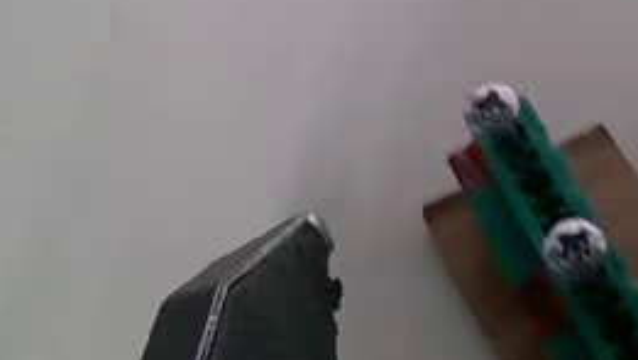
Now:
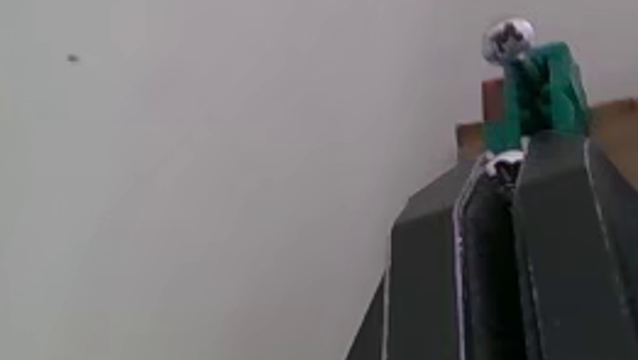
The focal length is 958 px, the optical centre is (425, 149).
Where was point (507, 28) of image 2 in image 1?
moved
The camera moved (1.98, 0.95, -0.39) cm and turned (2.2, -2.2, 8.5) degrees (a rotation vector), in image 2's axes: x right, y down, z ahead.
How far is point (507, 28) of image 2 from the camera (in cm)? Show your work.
Same point in image 1: it moved, so can't triangulate
Estimated depth ≈ 10.2 cm
